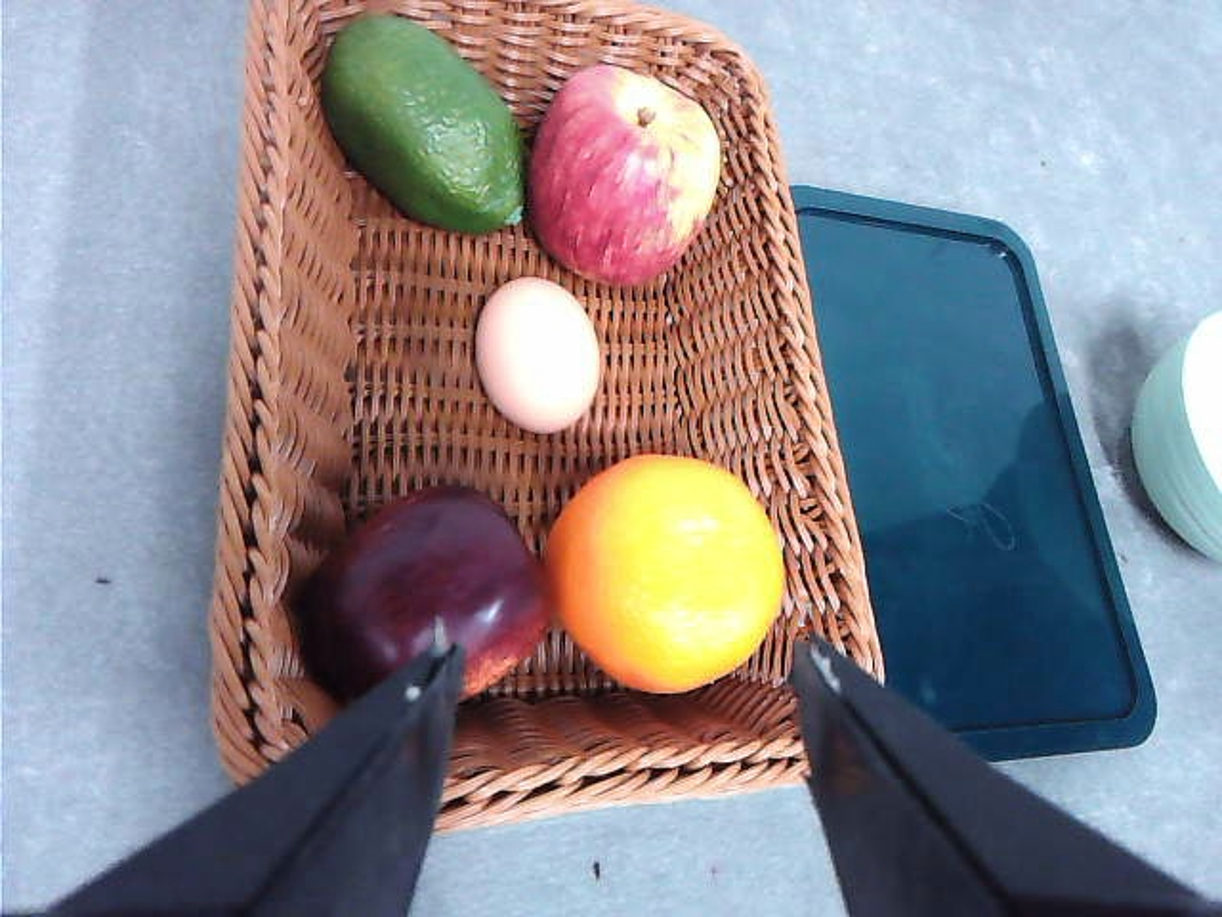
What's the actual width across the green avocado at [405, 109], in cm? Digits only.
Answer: 5.5
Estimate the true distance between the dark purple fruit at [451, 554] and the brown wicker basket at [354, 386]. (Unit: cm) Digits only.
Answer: 10.0
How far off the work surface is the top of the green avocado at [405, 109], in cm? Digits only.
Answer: 6.7
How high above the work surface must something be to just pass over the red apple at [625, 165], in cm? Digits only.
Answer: 8.2
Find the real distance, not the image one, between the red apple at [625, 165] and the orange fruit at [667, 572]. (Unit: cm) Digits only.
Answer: 14.2
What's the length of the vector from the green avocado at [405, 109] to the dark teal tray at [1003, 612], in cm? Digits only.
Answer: 31.8
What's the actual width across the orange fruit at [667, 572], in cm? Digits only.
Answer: 7.3
